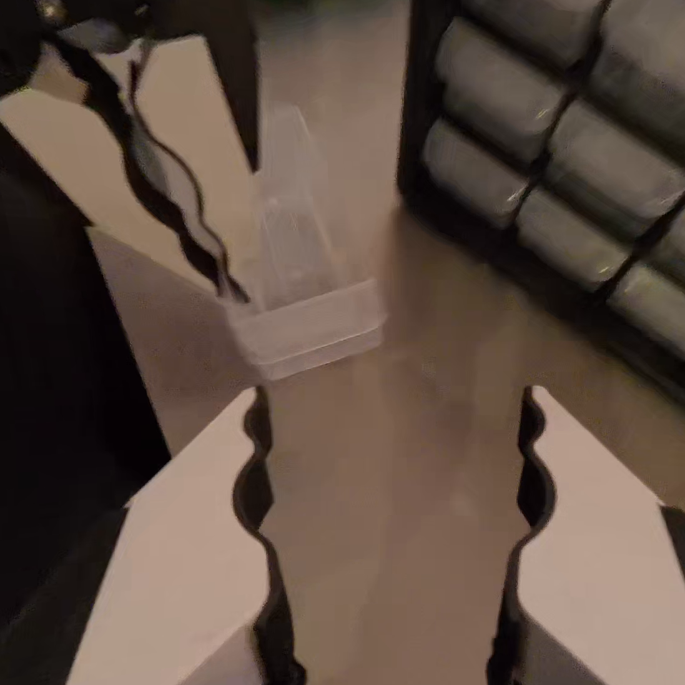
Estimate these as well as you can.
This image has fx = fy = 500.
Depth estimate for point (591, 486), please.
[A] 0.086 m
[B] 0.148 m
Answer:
A
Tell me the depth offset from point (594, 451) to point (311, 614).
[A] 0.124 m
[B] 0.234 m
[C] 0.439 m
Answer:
A
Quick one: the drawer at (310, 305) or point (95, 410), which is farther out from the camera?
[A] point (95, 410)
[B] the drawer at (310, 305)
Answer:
A
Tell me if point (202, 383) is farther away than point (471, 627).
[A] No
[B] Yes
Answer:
B
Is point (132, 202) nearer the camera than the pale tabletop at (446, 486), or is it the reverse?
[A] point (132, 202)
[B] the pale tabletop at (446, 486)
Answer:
A
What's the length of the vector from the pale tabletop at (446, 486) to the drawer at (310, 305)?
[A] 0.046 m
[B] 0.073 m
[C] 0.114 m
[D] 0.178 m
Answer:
C
